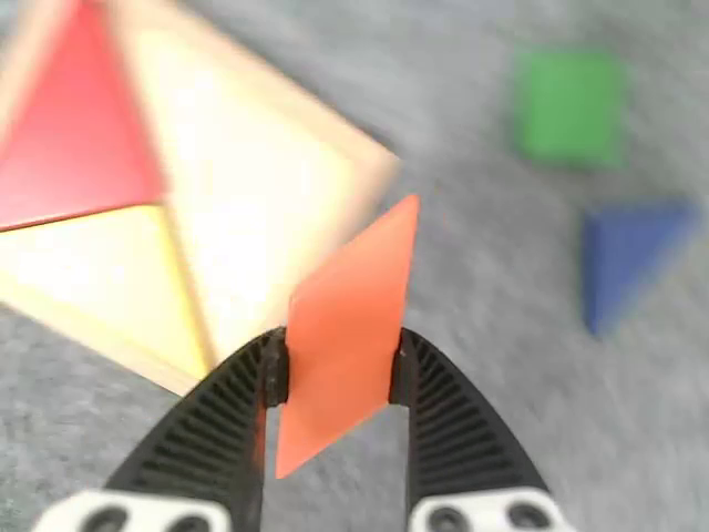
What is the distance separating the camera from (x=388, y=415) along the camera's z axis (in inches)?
8.52

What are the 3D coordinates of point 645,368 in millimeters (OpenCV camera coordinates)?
(126, 46, 227)

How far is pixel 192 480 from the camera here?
0.079 metres

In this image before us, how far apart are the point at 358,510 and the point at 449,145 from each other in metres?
0.163

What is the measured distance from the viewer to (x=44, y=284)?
0.179 metres

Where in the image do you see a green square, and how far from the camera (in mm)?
(567,105), 189 mm

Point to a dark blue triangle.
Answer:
(626, 257)

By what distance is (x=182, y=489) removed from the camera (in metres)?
0.078

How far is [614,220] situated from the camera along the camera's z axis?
201mm

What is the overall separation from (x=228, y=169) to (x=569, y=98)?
13.0 cm

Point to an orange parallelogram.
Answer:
[348, 316]

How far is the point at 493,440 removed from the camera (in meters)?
0.090

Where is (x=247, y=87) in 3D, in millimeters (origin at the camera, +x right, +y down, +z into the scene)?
(-42, -63, 177)

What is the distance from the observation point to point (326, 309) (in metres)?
0.116

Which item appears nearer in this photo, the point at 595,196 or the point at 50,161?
the point at 50,161

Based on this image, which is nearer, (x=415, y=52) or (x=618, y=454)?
(x=415, y=52)

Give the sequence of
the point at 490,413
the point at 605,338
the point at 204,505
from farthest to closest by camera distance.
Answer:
1. the point at 605,338
2. the point at 490,413
3. the point at 204,505

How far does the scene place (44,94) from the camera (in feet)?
0.542

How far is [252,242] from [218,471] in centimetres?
11.8
